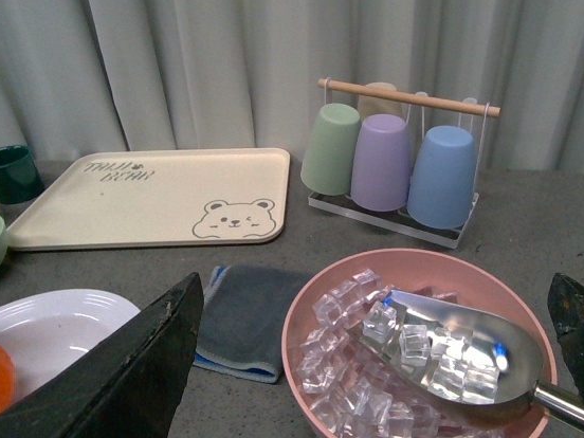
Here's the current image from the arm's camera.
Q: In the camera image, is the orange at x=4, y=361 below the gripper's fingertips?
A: yes
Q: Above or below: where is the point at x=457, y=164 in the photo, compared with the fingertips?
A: above
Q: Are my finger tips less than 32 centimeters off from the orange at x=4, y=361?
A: no
